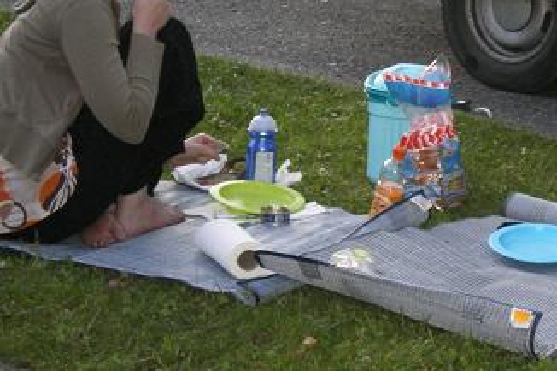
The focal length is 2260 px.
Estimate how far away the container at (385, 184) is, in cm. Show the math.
Opposite edges: (399, 144), (384, 210)
Physical span ≈ 16.6 cm
Apparent span = sqrt((399 - 384)^2 + (210 - 144)^2) = 68 px
Depth = focal length * physical span / apparent span = 2260 * 16.6 / 68 = 551.7 cm
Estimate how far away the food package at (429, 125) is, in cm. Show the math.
Opposite edges: (425, 65), (442, 207)
Physical span ≈ 35.8 cm
Apparent span = sqrt((442 - 425)^2 + (207 - 65)^2) = 143 px
Depth = focal length * physical span / apparent span = 2260 * 35.8 / 143 = 565.8 cm
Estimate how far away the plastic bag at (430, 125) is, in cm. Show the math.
Opposite edges: (443, 61), (435, 204)
Physical span ≈ 36.0 cm
Apparent span = sqrt((443 - 435)^2 + (204 - 61)^2) = 143 px
Depth = focal length * physical span / apparent span = 2260 * 36.0 / 143 = 569.0 cm
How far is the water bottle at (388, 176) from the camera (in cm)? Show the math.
Opposite edges: (399, 144), (384, 210)
Physical span ≈ 16.6 cm
Apparent span = sqrt((399 - 384)^2 + (210 - 144)^2) = 68 px
Depth = focal length * physical span / apparent span = 2260 * 16.6 / 68 = 551.7 cm
